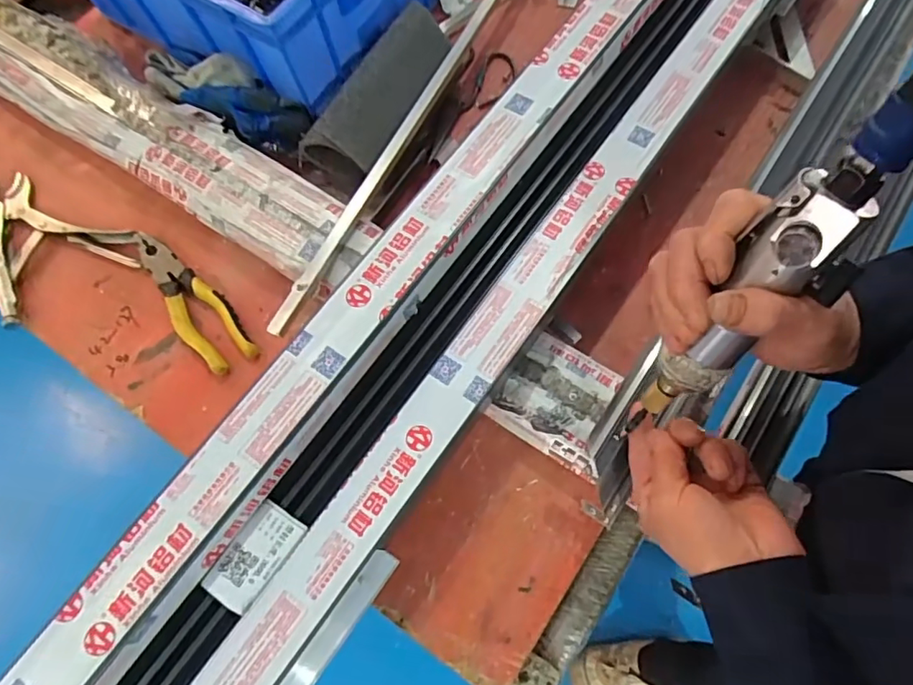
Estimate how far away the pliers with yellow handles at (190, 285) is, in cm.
57.4
